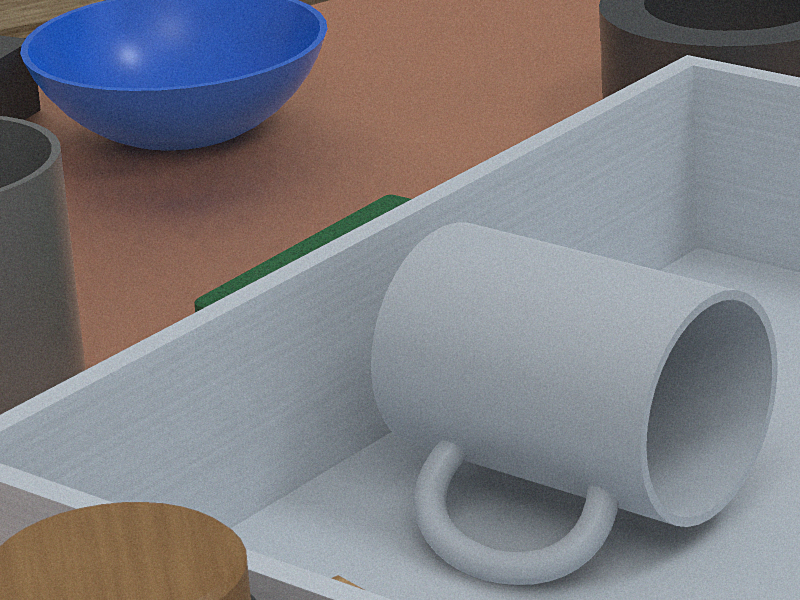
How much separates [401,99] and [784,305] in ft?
0.911

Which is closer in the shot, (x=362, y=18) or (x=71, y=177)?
(x=71, y=177)

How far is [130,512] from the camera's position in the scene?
2.537 ft

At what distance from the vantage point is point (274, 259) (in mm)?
1119

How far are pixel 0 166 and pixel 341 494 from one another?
0.193 metres

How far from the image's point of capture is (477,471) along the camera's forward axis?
101.2 centimetres

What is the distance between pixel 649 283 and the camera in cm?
93.7

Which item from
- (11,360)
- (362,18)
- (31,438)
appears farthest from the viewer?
(362,18)

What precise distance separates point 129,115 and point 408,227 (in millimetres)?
271

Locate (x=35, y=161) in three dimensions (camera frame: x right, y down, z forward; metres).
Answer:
(-0.127, -0.048, 1.093)

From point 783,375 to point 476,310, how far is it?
156mm

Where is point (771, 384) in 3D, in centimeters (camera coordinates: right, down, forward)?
(11.4, 2.6, 96.4)

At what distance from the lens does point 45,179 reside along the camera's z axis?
1050mm

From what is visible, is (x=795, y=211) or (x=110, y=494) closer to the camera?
(x=110, y=494)

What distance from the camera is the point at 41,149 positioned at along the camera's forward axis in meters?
1.087

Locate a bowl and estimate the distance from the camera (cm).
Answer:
(174, 59), 136.4 cm

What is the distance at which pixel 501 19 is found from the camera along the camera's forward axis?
56.21 inches

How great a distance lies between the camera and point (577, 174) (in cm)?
109.5
